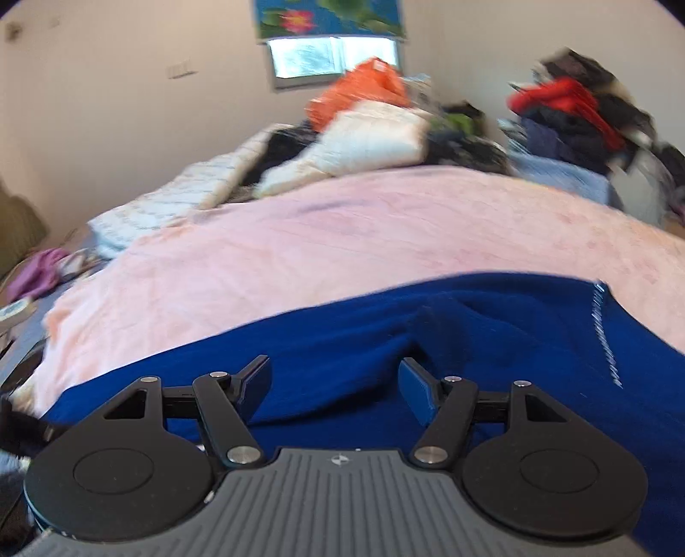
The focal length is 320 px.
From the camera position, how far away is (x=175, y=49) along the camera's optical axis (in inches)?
52.50

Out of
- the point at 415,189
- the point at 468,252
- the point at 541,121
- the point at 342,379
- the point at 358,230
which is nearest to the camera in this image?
the point at 342,379

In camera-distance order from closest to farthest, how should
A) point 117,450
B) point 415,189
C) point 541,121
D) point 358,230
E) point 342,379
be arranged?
point 117,450
point 342,379
point 358,230
point 415,189
point 541,121

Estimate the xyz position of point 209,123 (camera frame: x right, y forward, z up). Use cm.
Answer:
(-80.7, 167.6, 102.0)

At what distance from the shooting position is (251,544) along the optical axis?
35mm

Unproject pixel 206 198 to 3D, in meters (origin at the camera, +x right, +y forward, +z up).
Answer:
(-0.360, 0.788, 0.242)

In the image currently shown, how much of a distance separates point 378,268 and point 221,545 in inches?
14.26

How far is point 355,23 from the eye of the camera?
1.74 meters

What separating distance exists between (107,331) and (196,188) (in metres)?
0.67

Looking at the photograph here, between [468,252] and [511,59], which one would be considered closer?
[468,252]

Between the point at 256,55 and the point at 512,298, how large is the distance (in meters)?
2.12

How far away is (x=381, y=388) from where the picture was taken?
22.8cm

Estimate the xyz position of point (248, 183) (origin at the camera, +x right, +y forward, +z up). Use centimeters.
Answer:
(-28.0, 90.9, 31.7)

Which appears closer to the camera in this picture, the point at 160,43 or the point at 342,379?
the point at 342,379

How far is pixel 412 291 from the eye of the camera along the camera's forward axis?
1.042ft

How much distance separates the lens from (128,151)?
1490mm

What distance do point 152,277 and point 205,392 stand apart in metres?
0.46

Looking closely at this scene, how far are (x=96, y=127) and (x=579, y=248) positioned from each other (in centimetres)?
222.8

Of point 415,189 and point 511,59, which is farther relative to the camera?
point 511,59

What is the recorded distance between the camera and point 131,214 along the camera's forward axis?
31.00 inches

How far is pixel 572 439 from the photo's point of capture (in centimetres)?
5.3

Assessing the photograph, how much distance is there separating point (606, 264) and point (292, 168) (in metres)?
0.76

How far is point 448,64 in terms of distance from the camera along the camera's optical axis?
218.1cm
